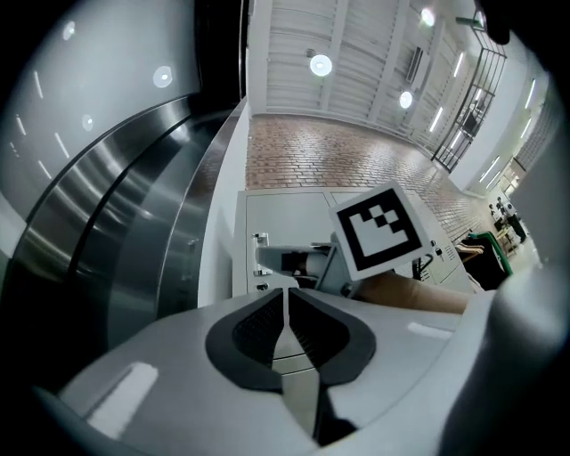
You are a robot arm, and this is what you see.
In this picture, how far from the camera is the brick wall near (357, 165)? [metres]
1.490
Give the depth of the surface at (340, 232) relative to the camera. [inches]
4.0
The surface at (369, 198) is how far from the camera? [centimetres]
9.6
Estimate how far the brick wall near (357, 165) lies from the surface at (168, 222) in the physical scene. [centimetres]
187.9
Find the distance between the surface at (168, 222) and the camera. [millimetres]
122
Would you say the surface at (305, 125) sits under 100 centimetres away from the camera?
no
